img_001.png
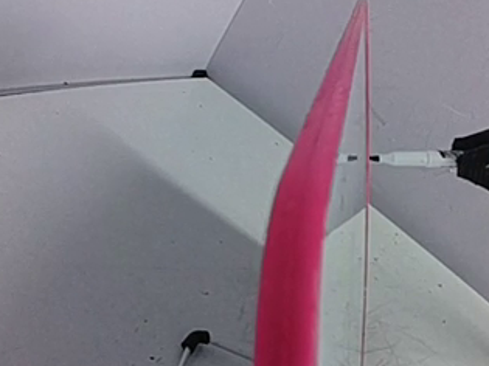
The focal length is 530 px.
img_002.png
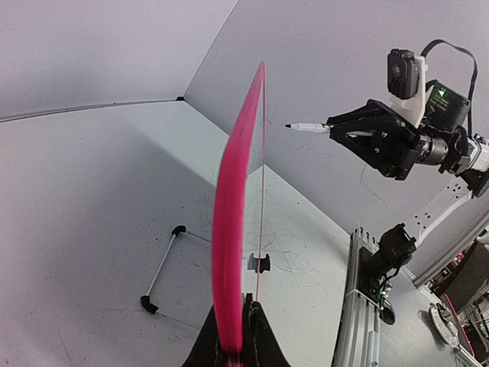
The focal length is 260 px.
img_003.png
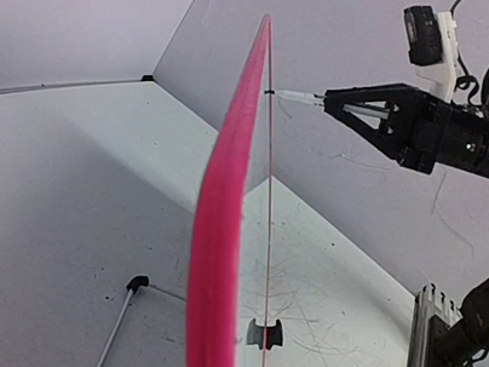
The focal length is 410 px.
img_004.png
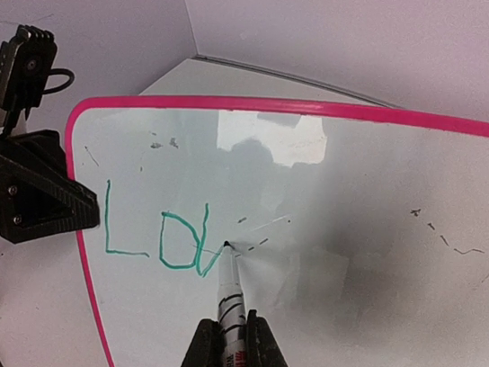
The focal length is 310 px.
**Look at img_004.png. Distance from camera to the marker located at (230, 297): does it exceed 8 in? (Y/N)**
N

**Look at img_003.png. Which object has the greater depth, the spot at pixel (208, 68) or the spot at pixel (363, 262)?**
spot at pixel (208, 68)

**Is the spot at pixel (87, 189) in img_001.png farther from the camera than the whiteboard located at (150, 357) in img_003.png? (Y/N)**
Y

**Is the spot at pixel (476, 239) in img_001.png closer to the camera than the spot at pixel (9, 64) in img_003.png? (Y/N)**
N

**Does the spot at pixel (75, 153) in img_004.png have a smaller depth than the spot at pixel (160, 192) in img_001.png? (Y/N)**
Y

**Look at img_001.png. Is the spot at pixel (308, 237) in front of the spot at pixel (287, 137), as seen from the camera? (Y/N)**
Y

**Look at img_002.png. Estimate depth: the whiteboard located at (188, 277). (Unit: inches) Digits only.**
13.7

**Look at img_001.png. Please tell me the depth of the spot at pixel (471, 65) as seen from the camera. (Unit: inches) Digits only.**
27.8

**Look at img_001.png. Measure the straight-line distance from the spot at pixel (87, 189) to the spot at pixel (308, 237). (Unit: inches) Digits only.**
18.6

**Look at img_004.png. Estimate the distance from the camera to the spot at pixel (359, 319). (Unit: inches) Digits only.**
5.2

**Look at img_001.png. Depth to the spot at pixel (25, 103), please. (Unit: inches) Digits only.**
22.7

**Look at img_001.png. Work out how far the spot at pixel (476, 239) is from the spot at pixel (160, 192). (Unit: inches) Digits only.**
18.7

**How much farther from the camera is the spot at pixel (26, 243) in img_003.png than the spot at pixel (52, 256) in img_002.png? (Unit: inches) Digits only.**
4.1

